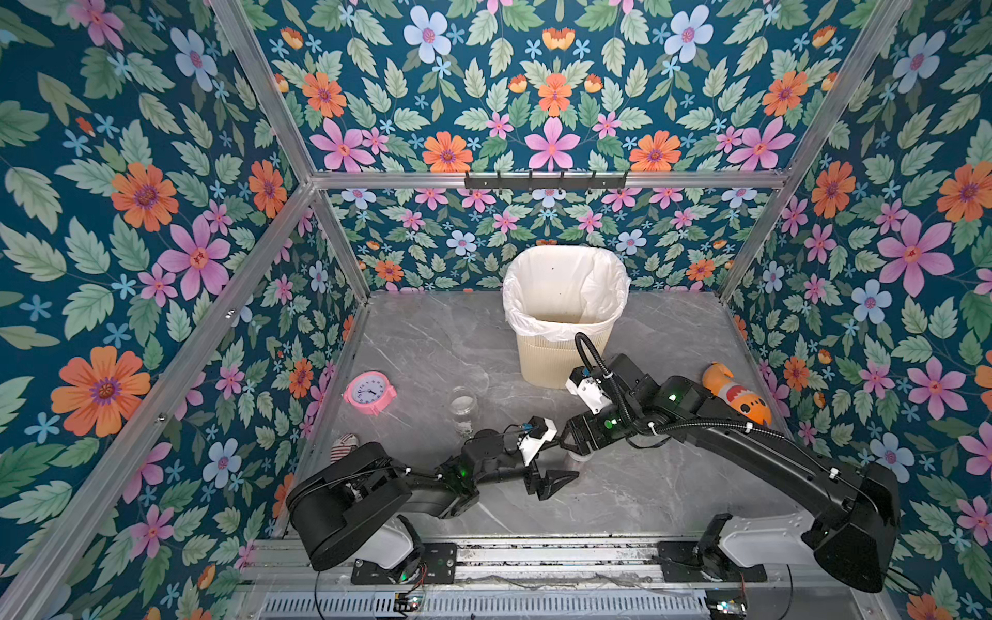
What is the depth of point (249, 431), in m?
0.793
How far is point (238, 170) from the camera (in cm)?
74.0
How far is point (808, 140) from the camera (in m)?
0.871
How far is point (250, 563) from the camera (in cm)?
76.5
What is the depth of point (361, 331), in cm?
115.0
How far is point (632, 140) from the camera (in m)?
0.886
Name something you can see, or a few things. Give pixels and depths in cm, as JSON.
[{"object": "white plastic bin liner", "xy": [562, 293], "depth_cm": 98.4}, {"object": "black hook rail", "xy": [498, 182], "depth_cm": 93.4}]
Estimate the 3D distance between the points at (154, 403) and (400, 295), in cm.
74.6
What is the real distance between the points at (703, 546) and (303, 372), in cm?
96.4
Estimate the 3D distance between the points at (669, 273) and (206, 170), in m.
1.161
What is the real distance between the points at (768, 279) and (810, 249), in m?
0.162
